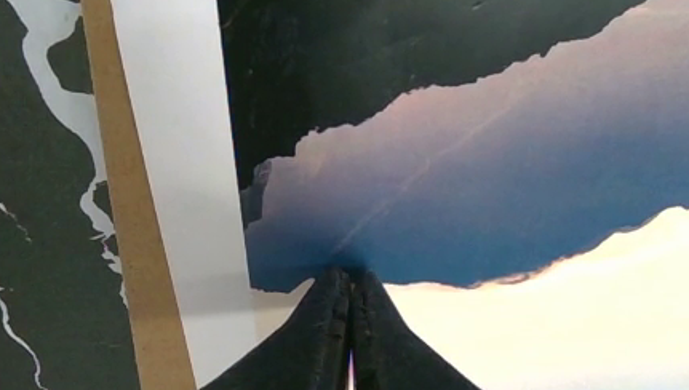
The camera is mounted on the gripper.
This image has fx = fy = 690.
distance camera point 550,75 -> 5.0 in
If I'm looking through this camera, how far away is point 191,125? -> 4.9 in
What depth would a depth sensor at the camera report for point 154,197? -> 5.3 in
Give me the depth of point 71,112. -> 4.8 in
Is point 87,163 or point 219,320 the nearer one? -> Point 87,163
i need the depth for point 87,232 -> 5.4 in
